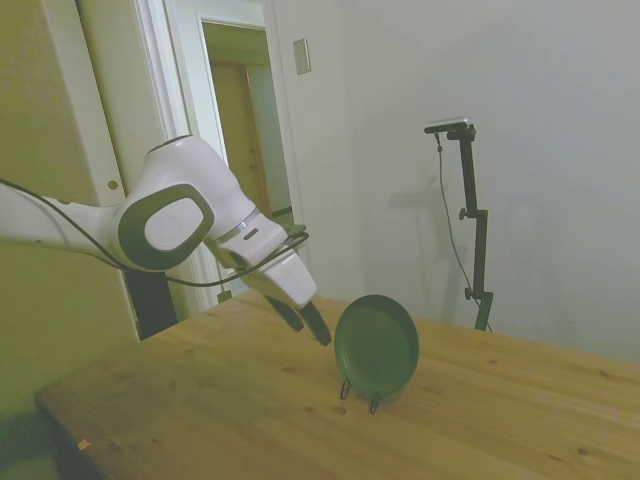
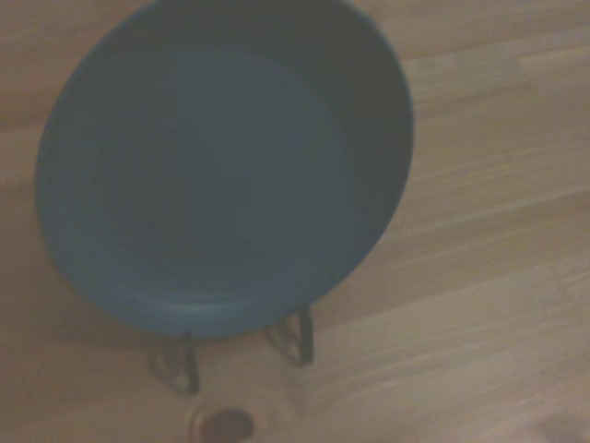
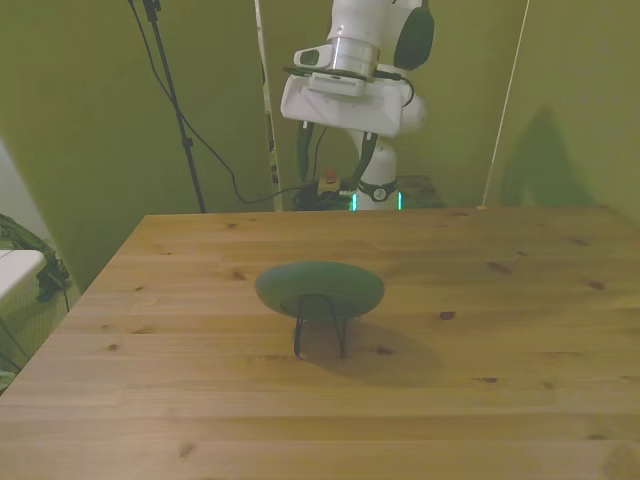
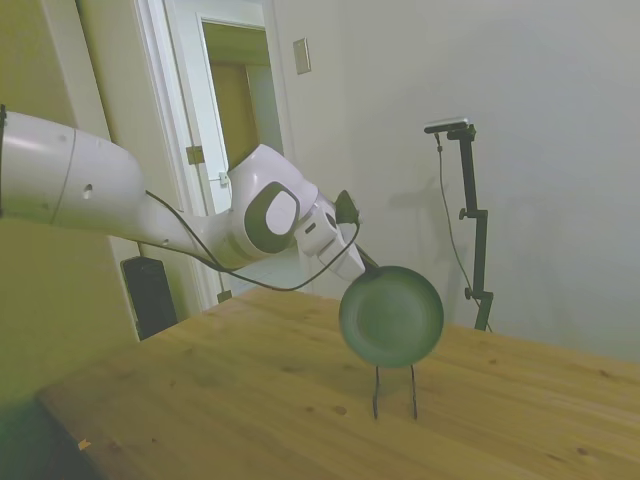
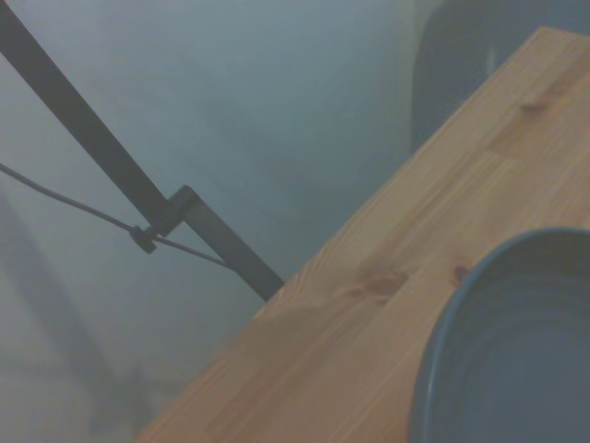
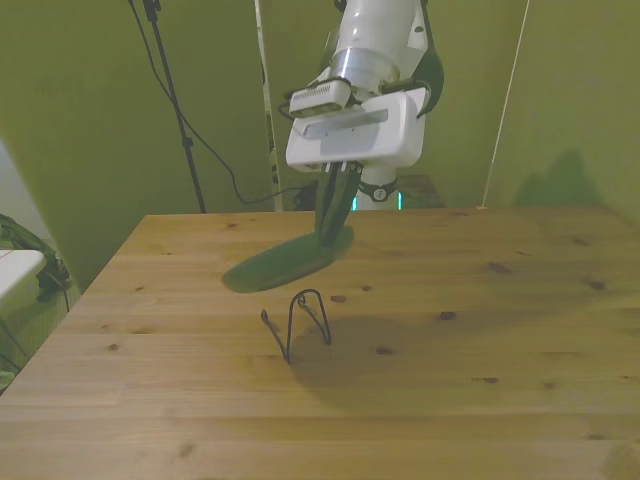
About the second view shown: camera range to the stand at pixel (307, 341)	35.9 cm
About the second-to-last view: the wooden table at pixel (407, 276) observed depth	46.1 cm
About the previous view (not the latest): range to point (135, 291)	76.0 cm
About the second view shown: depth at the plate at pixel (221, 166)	31.9 cm
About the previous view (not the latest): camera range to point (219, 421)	43.4 cm
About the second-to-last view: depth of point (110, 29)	58.9 cm
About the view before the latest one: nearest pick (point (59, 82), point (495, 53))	point (59, 82)
